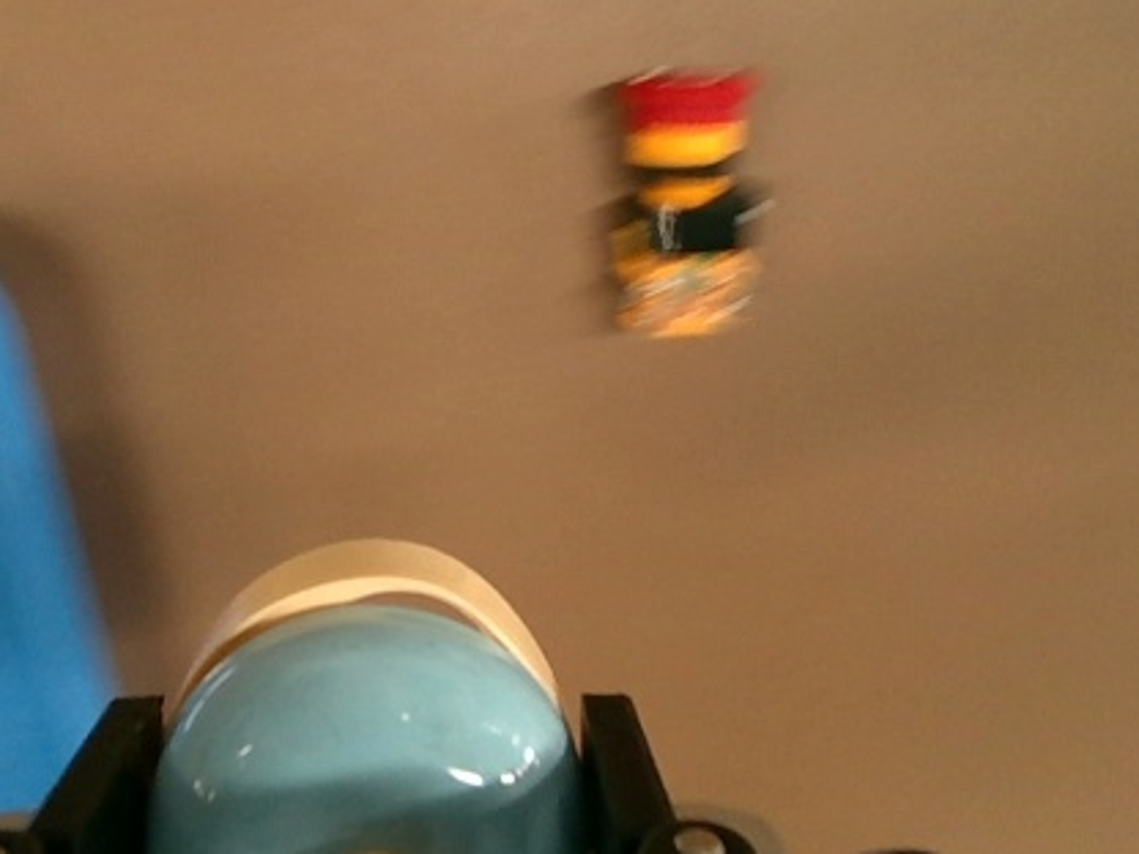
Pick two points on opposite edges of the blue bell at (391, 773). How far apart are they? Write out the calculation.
Physical size ≈ 5.2 cm
Endpoints: (157, 773), (579, 773)
Apparent size = 579 − 157 = 422 px
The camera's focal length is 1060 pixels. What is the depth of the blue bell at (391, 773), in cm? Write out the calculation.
Distance from the camera = focal length × physical size ÷ apparent size = 1060 × 5.2 ÷ 422 = 13.1 cm
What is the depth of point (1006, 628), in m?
0.402
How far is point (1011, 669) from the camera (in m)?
0.407
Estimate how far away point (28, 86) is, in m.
0.309
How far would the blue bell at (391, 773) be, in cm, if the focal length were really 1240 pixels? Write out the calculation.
Distance from the camera = focal length × physical size ÷ apparent size = 1240 × 5.2 ÷ 422 = 15.3 cm
